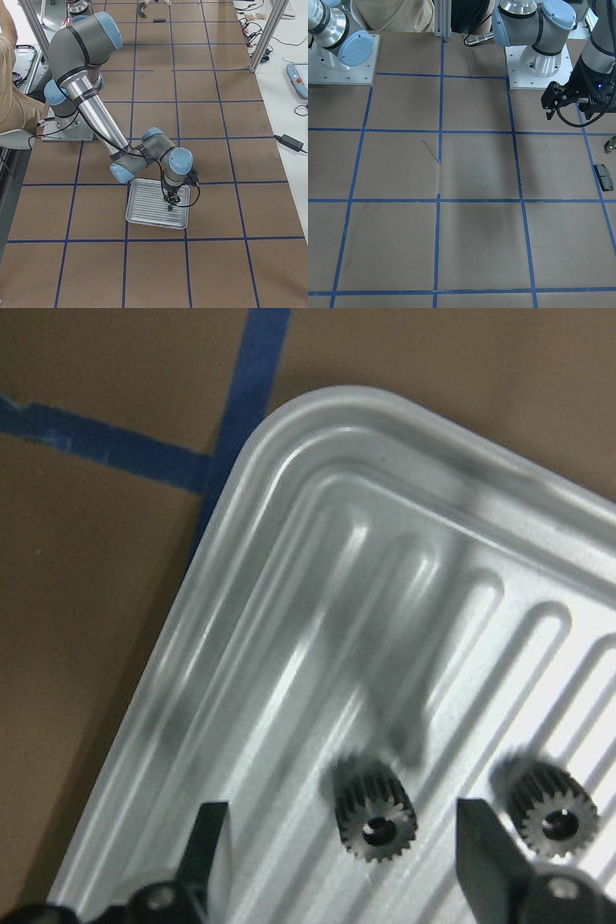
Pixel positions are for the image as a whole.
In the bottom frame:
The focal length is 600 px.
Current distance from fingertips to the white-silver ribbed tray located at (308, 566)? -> The gap is 7.1 cm.
